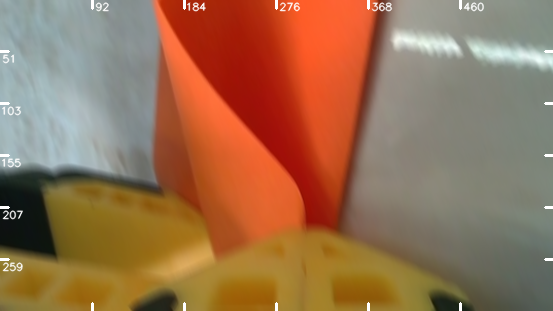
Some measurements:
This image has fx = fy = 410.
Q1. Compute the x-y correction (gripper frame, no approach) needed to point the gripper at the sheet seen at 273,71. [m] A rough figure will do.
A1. left 0.01 m, up 0.04 m

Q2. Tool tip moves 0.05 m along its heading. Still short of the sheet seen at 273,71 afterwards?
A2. no

